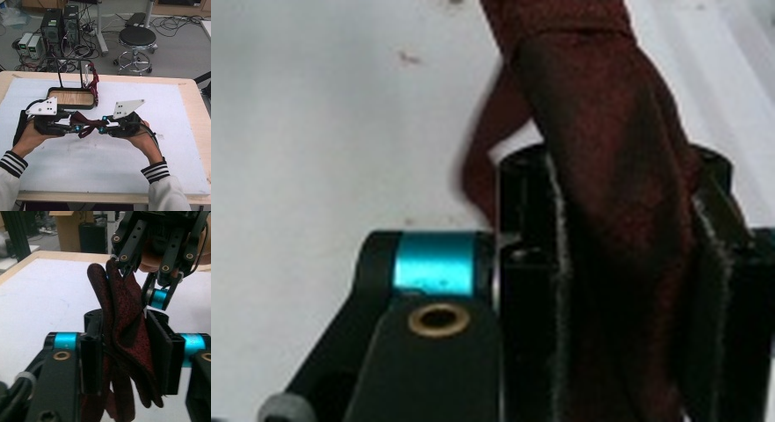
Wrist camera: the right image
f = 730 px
### Say how far the spot at pixel (255, 202) is from the spot at pixel (266, 226). Measure in m.
0.012 meters

### How far into the scene is the spot at pixel (702, 366), counting from the camera?
1. 0.082 meters
2. 0.012 meters
3. 0.022 meters
4. 0.043 meters
1

### I need to know if the spot at pixel (290, 172) is closer than 0.2 meters to the camera.
1. Yes
2. No
2

### How far away from the viewer does the spot at pixel (266, 226) sit?
1. 0.146 meters
2. 0.082 meters
3. 0.260 meters
3

